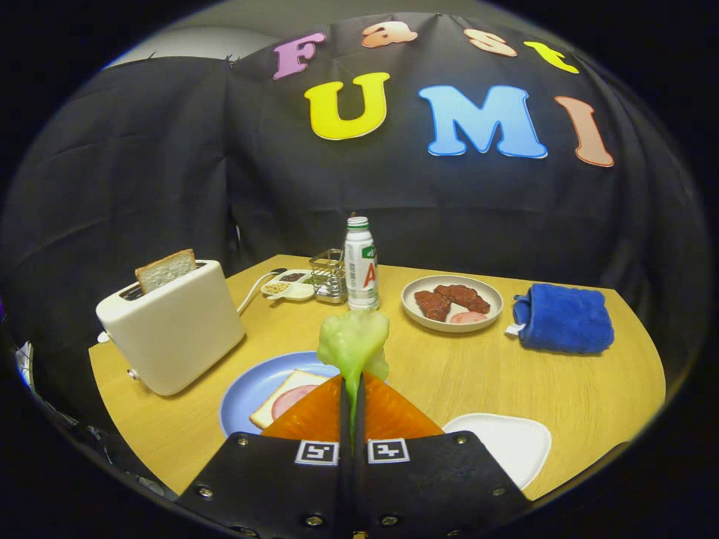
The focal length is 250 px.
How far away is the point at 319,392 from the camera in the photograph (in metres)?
0.110

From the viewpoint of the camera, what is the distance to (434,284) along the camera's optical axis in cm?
55.5

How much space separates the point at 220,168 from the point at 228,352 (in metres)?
0.933

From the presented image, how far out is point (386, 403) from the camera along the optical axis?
9.9 cm

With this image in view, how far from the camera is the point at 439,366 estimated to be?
0.321 meters

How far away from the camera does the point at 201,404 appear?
24.2 cm

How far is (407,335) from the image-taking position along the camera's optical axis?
1.333 ft

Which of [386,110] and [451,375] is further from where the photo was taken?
[386,110]

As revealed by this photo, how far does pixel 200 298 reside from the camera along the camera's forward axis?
0.309m

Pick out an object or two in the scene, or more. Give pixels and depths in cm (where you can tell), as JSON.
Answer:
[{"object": "small wire rack", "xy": [329, 275]}, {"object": "white tray", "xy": [509, 445]}, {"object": "white toaster", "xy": [172, 329], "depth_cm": 25.7}, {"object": "pink ham round", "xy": [284, 397], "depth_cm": 24.9}, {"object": "folded blue towel", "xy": [564, 318]}, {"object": "leafy greens", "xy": [353, 340]}]

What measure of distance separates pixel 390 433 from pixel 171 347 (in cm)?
33.3

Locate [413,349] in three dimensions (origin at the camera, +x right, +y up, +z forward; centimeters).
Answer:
(8.8, -14.6, 36.8)

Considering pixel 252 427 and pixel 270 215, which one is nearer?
pixel 252 427

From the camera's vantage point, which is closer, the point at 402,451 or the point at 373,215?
the point at 402,451

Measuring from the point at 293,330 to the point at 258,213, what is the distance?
0.680 meters

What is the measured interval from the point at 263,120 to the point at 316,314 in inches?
34.52

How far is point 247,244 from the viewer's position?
101.8cm

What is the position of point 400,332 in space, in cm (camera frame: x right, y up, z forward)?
(7.3, -12.7, 42.0)
